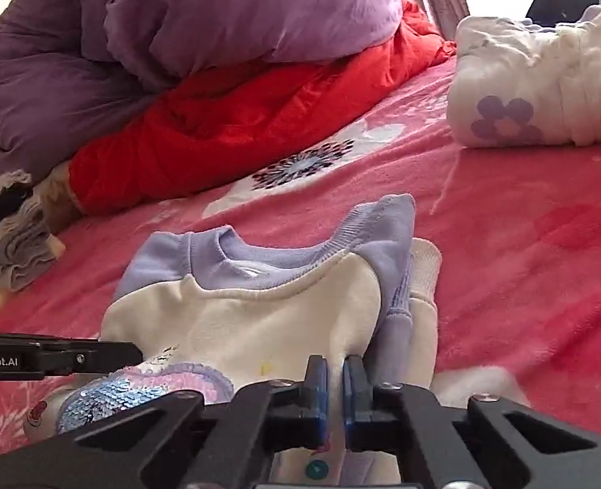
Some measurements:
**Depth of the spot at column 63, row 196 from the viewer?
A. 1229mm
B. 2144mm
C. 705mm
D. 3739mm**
C

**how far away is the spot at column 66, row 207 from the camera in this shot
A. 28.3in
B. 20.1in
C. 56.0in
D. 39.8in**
A

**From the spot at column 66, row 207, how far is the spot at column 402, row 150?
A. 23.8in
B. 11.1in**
A

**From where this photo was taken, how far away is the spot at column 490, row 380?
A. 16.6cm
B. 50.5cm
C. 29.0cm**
A

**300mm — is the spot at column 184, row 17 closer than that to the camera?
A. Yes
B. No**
B

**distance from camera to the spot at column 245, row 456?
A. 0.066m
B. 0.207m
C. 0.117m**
A

